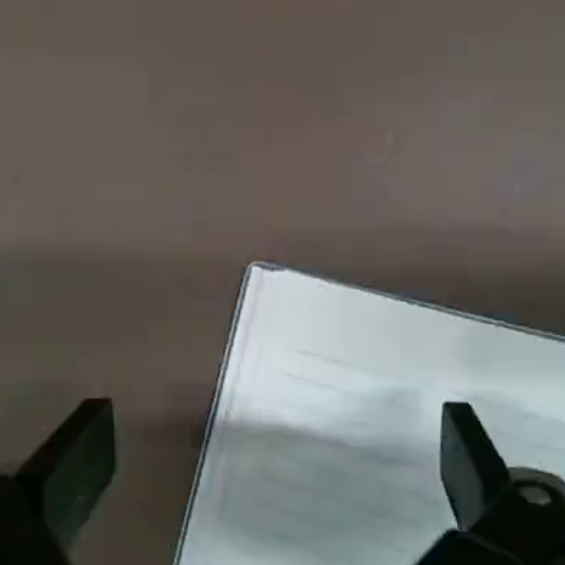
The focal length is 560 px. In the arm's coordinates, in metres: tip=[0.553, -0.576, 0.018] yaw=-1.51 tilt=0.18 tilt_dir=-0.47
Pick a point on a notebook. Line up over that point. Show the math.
Notebook: at (318, 472)
Going straight down, the gripper lands at: (279, 395)
Offset right in the image ≈ 0.012 m
Offset up in the image ≈ -0.024 m
Image right, in the arm's axes = (cos(yaw), sin(yaw)) = (cos(-1.51), sin(-1.51)) = (0.061, -0.998)
Image up, in the arm's axes = (-sin(yaw), cos(yaw)) = (0.998, 0.061)
Move = offset right × image right + offset up × image up = 0.012 × (0.061, -0.998) + (-0.024) × (0.998, 0.061) = (-0.023, -0.013) m
Target = tip + move = (0.553, -0.576) + (-0.023, -0.013) = (0.530, -0.589) m
Length of the move = √((-0.023)² + (-0.013)²) = 0.026 m
Lined up to begin with (within 0.02 m)? 0.026 ≥ 0.02, so no
